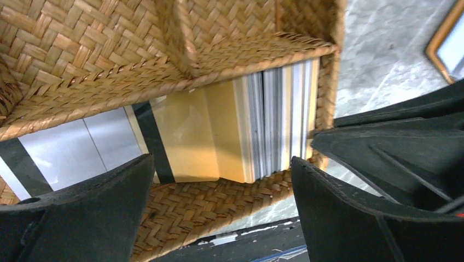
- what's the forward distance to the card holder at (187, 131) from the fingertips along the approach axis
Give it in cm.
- 2.4 cm
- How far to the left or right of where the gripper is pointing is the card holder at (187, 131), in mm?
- 25 mm to the left
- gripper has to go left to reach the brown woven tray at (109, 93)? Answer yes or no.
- yes
